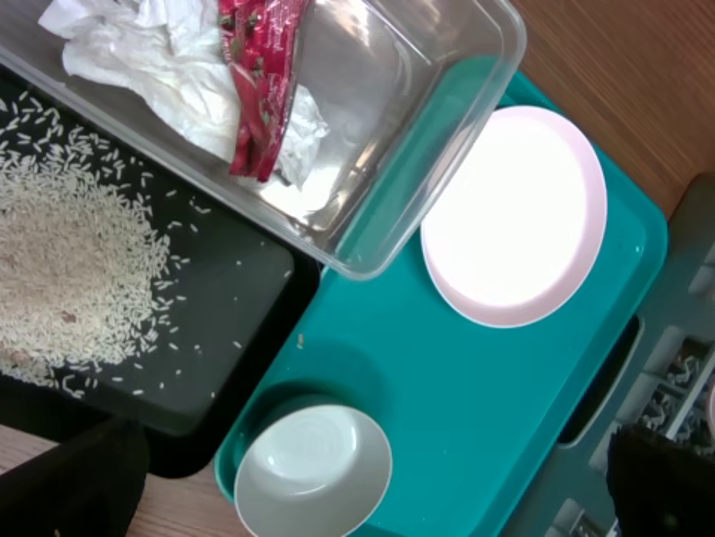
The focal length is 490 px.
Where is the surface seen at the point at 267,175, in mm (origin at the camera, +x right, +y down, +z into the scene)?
(-54, -57, 297)

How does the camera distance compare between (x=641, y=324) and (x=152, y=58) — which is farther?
(x=641, y=324)

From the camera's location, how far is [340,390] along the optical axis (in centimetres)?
40.7

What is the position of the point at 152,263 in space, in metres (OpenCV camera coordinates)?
(-0.142, -0.004, 0.343)

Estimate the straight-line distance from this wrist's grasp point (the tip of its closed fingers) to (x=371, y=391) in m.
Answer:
0.330

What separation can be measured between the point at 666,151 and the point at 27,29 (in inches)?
20.88

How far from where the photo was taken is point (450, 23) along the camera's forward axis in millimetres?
322

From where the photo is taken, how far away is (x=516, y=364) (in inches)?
18.06

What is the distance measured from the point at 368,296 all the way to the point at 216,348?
0.124 m

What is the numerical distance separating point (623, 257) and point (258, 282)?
1.173 feet

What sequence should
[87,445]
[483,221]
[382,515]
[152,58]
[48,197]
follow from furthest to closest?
[382,515], [483,221], [48,197], [152,58], [87,445]

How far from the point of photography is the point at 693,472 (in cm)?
6.9

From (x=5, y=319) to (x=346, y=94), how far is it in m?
0.275

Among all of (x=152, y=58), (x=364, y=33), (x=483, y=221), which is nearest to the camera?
(x=152, y=58)

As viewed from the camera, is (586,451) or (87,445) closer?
(87,445)

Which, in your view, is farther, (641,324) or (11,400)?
(641,324)

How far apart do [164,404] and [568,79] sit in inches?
16.84

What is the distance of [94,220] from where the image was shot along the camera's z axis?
32.6cm

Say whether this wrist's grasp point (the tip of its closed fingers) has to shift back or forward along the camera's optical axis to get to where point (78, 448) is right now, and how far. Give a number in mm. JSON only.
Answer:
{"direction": "back", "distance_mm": 18}

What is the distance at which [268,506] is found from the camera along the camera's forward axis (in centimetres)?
38.6

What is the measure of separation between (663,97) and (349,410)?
417 millimetres

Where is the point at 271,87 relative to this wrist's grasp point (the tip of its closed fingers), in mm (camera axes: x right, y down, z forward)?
(-55, -142, 196)

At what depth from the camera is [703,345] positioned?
0.411 metres

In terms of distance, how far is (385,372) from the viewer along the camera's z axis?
417 millimetres

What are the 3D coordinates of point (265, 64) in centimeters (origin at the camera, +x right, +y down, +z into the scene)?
(-5.4, -12.1, 29.0)

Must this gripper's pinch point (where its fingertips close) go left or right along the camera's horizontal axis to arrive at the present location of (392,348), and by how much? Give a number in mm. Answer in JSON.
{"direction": "right", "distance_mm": 27}

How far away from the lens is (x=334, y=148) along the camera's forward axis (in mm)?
361
